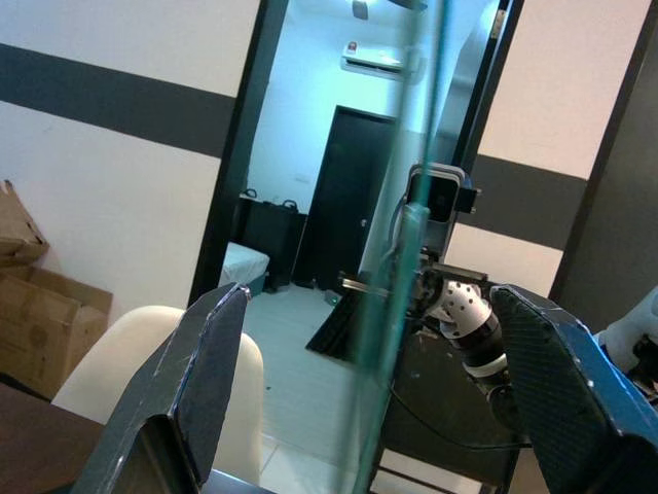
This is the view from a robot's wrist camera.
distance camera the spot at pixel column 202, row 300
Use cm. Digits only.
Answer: 9.2
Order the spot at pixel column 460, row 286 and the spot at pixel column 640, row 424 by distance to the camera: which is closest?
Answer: spot at pixel column 640, row 424
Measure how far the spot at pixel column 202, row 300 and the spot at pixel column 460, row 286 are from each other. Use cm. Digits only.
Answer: 32.5
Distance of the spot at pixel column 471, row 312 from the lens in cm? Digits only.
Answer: 39.2
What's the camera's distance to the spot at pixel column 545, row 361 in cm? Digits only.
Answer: 8.3
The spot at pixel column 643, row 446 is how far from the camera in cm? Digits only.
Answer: 6.3
